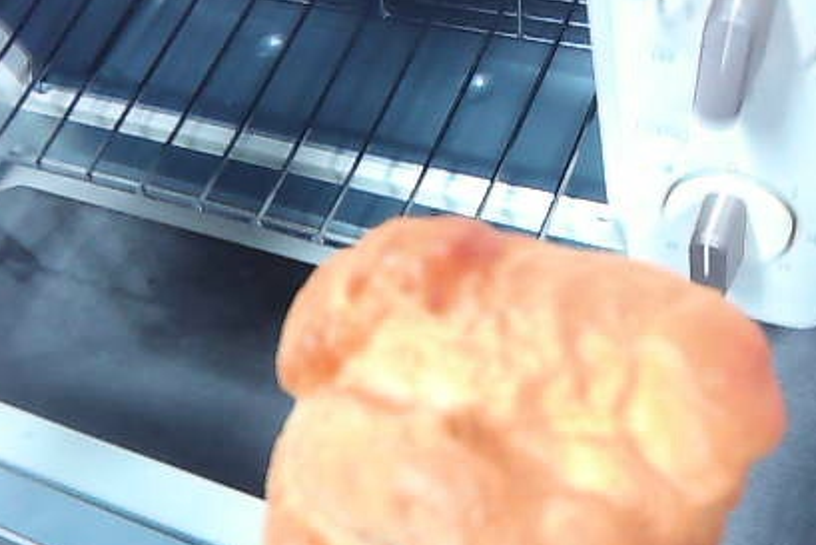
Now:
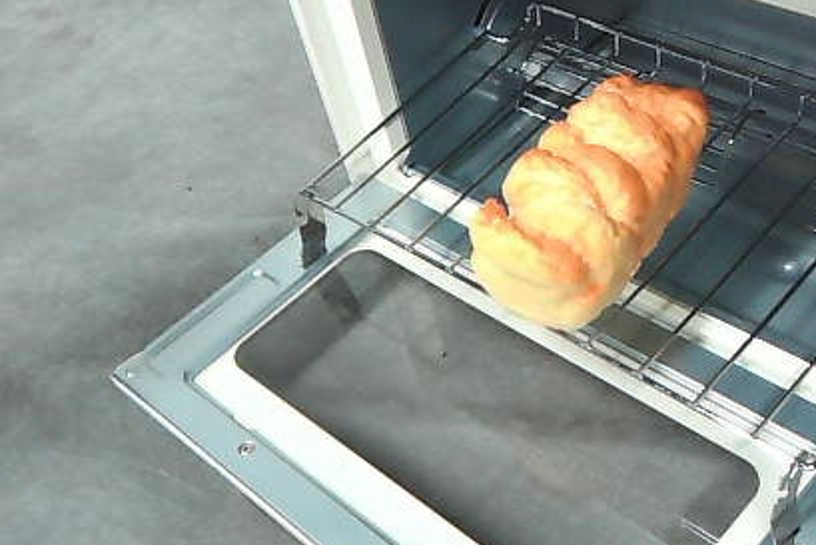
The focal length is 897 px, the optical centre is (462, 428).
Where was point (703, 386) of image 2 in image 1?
hidden
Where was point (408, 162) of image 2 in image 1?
[38, 75]
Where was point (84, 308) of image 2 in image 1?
out of view
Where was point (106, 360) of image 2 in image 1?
out of view
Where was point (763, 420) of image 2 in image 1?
hidden
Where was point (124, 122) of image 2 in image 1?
out of view
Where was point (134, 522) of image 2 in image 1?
out of view
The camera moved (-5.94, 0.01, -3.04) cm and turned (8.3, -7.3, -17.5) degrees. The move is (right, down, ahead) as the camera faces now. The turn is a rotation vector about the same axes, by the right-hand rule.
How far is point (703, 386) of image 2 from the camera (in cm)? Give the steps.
Same point in image 1: hidden, so can't triangulate
Depth ≈ 36.6 cm
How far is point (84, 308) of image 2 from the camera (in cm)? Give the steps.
Same point in image 1: out of view, so can't triangulate
Depth ≈ 50.3 cm
